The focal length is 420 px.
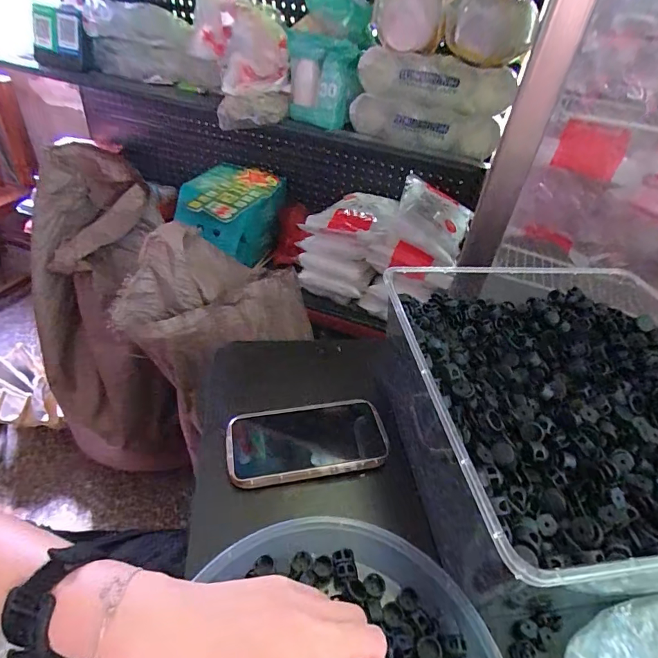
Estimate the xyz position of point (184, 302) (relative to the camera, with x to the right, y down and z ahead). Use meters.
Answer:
(-0.242, -0.046, 0.689)

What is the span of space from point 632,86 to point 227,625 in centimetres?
86.9

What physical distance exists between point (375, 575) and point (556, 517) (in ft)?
0.479

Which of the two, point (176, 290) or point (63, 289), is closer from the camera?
point (176, 290)

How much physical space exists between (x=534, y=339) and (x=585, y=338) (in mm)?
50

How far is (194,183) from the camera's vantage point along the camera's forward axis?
1.077 m

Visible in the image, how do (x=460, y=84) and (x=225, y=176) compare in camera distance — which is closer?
(x=460, y=84)

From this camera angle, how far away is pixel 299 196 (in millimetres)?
1257

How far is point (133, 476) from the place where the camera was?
1164 millimetres

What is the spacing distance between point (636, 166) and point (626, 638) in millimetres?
675

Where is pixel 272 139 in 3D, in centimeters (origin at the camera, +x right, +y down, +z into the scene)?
(-15.5, -52.2, 111.8)

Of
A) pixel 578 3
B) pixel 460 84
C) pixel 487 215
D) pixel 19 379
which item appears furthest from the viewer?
pixel 19 379

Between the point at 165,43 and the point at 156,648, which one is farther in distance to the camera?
the point at 165,43

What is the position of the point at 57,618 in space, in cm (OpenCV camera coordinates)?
(-15.5, 16.5, 24.2)

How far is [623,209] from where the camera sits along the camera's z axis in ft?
2.387

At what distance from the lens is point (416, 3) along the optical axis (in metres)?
0.689

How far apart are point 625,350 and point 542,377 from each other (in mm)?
84

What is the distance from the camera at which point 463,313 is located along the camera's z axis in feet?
1.480

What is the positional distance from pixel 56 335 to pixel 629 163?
1160mm

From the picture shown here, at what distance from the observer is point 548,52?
1.560 feet

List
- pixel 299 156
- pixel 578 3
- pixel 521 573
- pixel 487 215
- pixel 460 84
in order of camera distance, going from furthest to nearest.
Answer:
1. pixel 299 156
2. pixel 460 84
3. pixel 487 215
4. pixel 578 3
5. pixel 521 573

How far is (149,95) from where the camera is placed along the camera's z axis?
99.8cm

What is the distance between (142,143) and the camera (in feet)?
4.484
